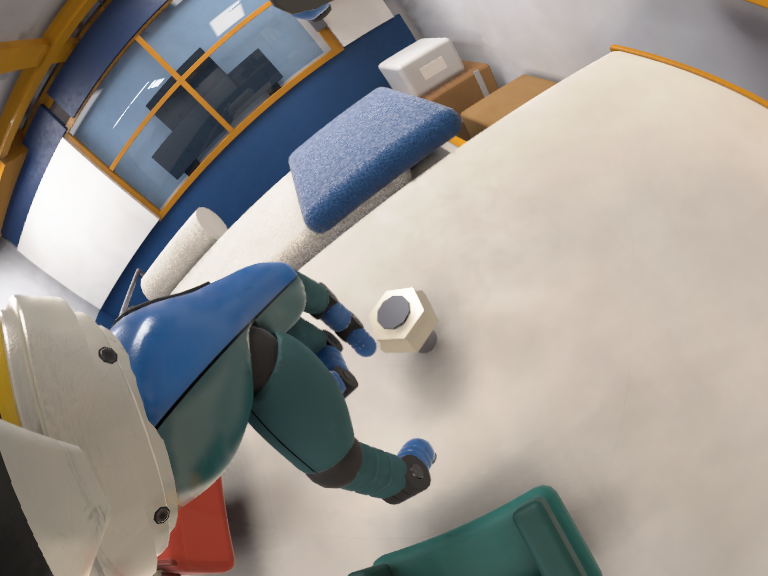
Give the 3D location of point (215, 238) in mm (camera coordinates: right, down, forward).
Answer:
(-758, -223, 1279)

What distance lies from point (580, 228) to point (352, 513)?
311 millimetres

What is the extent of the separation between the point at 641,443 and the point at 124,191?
277.7 centimetres

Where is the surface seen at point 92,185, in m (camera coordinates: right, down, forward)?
(-2.192, -0.771, 1.582)

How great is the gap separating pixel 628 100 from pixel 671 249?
0.801 feet

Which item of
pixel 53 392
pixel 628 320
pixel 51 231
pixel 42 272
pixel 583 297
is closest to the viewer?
pixel 53 392

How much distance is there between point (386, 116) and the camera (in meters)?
0.88

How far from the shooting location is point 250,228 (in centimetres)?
110.4

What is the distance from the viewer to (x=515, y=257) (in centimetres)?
26.3

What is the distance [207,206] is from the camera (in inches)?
85.18

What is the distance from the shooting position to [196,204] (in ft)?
6.94

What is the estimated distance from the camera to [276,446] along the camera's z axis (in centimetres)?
8.3

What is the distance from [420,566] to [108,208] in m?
2.80

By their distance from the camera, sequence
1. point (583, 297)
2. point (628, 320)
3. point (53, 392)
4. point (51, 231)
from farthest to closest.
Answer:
point (51, 231) → point (583, 297) → point (628, 320) → point (53, 392)

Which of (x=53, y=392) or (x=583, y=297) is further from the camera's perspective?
(x=583, y=297)

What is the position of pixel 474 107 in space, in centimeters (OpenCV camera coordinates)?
(44.7, -89.1, 135.0)

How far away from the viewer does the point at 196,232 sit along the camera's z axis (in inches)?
48.54

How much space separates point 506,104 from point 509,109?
0.193ft

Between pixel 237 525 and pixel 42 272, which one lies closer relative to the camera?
pixel 237 525

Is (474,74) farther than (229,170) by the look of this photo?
No

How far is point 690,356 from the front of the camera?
14.1 cm

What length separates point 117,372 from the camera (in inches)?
1.57

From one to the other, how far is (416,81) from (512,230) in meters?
1.62
